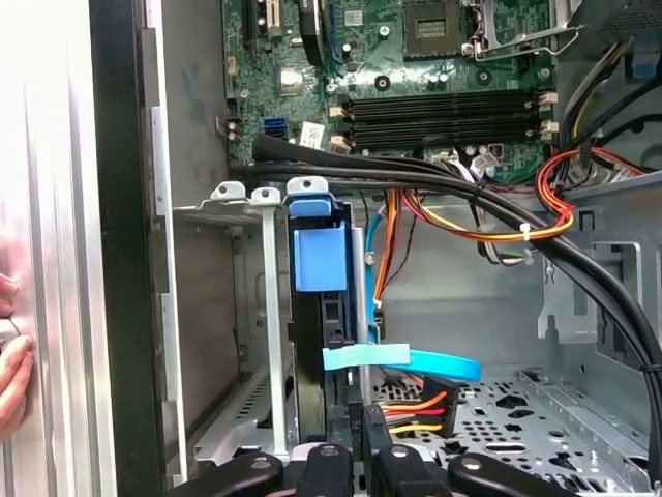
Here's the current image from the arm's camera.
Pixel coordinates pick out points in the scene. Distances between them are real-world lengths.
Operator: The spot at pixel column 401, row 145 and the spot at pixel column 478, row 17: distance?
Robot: 10.8 centimetres
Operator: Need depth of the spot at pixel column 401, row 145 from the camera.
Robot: 30.2 centimetres
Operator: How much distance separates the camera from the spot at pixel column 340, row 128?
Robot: 29.5 centimetres
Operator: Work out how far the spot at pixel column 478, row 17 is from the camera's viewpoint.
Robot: 29.5 centimetres
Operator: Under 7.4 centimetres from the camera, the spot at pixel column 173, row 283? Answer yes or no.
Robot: no
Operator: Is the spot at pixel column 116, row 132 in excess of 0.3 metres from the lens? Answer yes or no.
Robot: no
